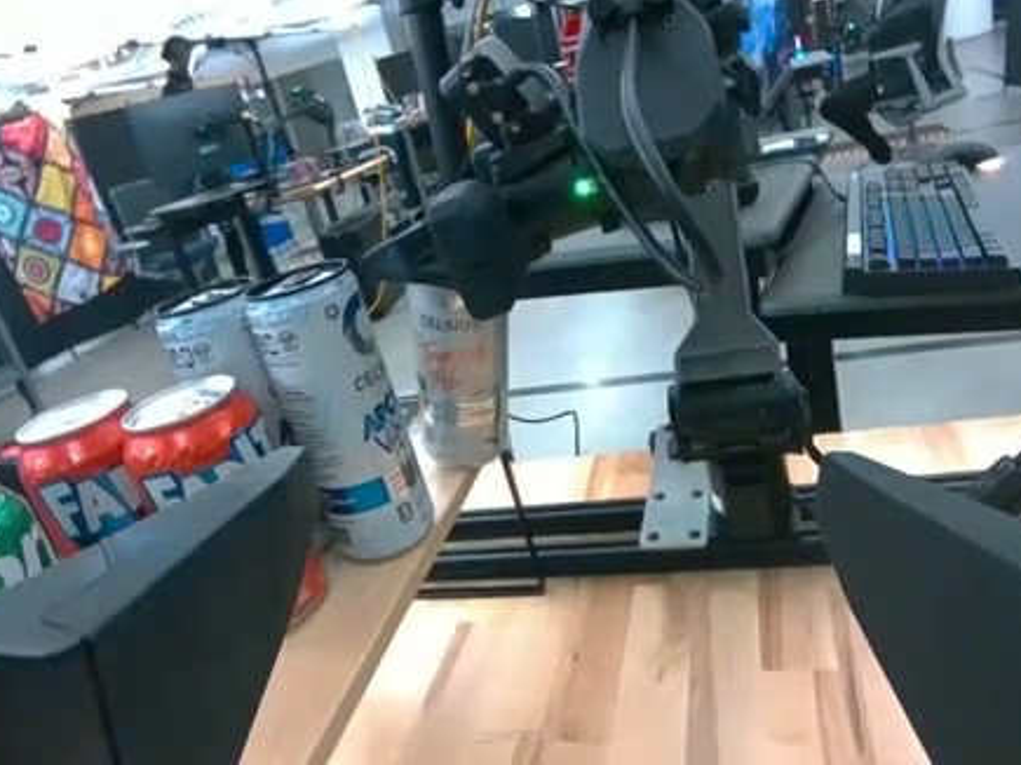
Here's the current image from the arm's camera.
| the white can at (308, 310) estimated length | 6 inches. |
| depth to the silver can at (458, 343) | 17 inches. |
| the white can at (308, 310) physical width | 2 inches. |
| depth reading for the red can at (198, 432) | 13 inches. |
